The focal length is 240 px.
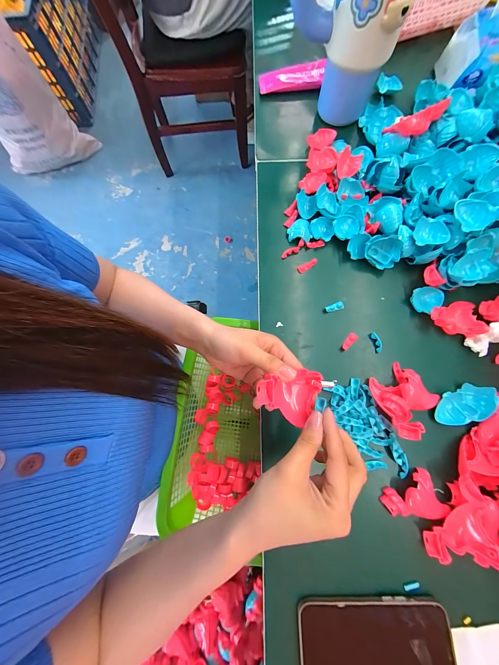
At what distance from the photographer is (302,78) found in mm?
438

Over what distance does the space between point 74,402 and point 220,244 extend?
3.836ft

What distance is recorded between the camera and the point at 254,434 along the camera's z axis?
1.683ft

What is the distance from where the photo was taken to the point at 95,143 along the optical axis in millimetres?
1343

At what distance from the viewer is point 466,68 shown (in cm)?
39.4

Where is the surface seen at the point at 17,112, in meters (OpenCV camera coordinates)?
(-1.027, -0.977, 1.047)

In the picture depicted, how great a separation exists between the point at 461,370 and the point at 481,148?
0.303m

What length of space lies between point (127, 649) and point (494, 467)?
429 millimetres

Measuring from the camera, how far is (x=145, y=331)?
0.225 metres

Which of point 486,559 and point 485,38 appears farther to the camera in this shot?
point 485,38

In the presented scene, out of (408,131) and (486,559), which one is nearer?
(486,559)

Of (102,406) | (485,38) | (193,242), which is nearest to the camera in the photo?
(102,406)

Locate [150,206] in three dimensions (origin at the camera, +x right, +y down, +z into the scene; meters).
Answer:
(-0.535, -0.680, 1.280)

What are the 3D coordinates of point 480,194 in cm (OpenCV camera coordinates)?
(30.6, -18.3, 31.2)

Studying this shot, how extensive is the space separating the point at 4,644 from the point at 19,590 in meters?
0.027

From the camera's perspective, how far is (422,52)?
488 mm

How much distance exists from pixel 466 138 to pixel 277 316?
14.71 inches

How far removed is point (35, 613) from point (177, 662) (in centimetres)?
73.8

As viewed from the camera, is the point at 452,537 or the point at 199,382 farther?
the point at 199,382

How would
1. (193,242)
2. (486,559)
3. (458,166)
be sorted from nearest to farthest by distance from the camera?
(486,559) < (458,166) < (193,242)

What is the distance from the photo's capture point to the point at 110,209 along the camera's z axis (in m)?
1.293

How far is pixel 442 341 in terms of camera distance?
33.7cm

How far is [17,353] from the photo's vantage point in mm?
138
